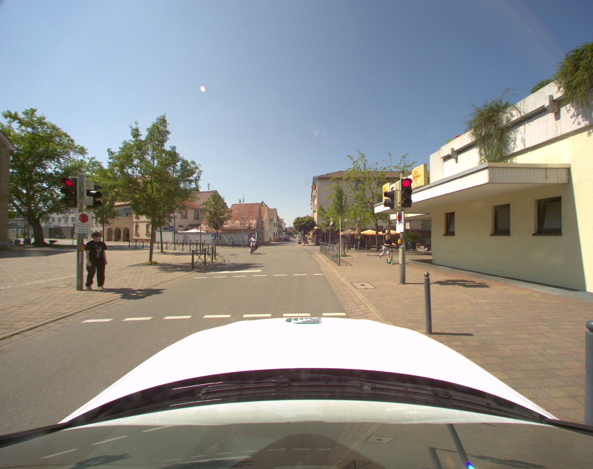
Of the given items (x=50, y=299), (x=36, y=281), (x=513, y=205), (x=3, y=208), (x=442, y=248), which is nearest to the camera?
(x=50, y=299)

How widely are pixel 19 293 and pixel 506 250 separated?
561 inches

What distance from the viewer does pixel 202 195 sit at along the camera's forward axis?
162 feet

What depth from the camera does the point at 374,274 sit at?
8.08 meters

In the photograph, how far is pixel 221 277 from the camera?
807 centimetres

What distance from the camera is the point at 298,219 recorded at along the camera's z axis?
38.2 metres

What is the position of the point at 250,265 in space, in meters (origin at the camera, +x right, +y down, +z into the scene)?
(-2.73, 1.72, 12.02)

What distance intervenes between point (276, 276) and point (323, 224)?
26367 mm

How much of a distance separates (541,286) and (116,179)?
659 inches

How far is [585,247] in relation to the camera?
17.2 feet

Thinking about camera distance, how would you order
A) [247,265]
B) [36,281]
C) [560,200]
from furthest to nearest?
[247,265], [36,281], [560,200]

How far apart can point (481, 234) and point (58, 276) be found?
15.9m

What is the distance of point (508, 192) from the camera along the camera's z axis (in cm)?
698

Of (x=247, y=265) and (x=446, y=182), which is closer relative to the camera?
(x=446, y=182)

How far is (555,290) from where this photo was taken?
208 inches

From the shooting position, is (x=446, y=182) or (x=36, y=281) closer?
(x=446, y=182)

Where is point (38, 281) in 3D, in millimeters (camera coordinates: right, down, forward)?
(-8800, 1613, 7455)

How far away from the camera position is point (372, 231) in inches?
1324

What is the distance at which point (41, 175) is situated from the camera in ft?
86.0

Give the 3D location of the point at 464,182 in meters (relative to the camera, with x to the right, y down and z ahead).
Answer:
(4.62, -1.41, 6.27)

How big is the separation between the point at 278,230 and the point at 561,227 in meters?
62.8

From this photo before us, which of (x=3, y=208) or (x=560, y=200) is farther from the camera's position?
(x=3, y=208)

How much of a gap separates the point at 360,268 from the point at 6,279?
42.1 ft
